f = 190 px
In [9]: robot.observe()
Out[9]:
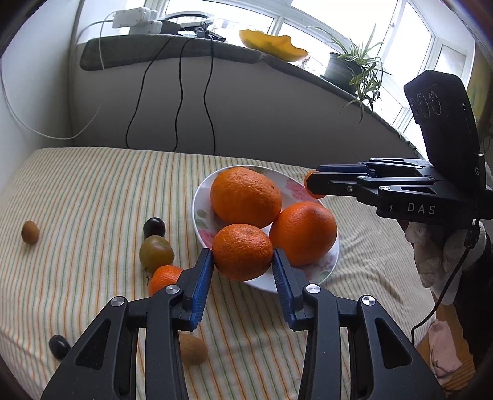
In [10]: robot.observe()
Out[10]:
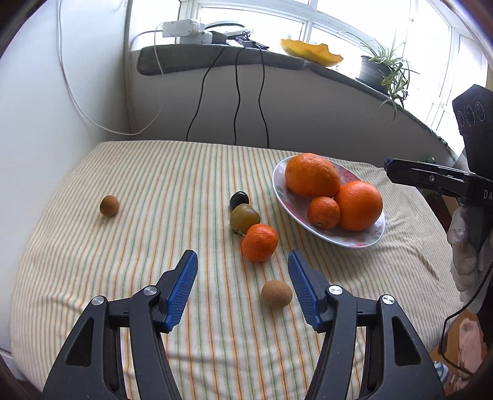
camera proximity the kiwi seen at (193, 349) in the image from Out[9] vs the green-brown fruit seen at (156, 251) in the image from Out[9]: The kiwi
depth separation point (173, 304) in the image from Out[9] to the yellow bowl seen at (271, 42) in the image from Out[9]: 23.8 cm
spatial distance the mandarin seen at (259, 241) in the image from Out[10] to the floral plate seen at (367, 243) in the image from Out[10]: 13.2 cm
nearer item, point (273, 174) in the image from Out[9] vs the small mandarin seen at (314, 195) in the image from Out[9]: The small mandarin seen at (314, 195) in the image from Out[9]
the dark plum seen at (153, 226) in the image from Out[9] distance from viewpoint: 17.0 cm
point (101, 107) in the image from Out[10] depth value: 29.3 cm
